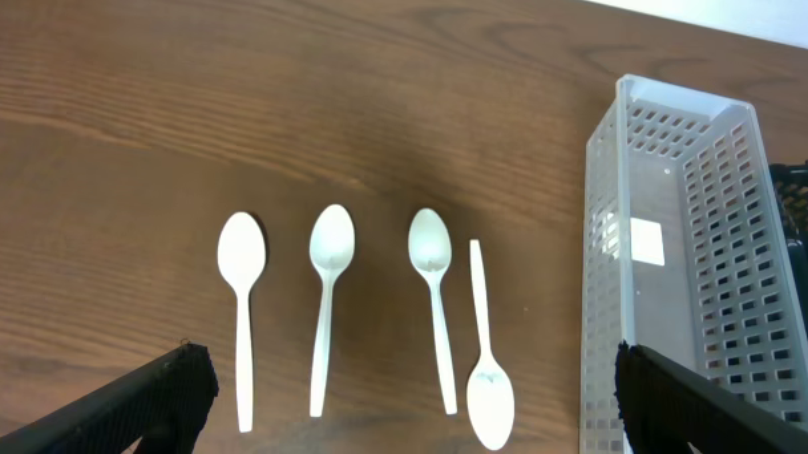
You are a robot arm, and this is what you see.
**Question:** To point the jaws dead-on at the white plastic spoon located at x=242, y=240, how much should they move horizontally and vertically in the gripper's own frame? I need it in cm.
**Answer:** Move 13.9 centimeters left and 10.4 centimeters down.

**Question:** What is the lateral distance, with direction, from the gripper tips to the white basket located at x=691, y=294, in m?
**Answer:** Looks like 0.259 meters right.

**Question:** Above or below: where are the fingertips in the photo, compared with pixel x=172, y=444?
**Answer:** In the photo, the fingertips are above pixel x=172, y=444.

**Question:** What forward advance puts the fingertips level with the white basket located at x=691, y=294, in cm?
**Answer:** About 25.2 centimeters.

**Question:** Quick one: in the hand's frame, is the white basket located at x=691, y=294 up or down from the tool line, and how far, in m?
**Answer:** It's 0.166 meters down.

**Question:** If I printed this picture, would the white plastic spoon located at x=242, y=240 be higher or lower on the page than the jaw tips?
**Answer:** In the picture, the white plastic spoon located at x=242, y=240 appears higher than the jaw tips.

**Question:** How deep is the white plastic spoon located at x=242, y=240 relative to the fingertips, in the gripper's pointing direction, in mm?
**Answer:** 241 millimeters along the approach axis.

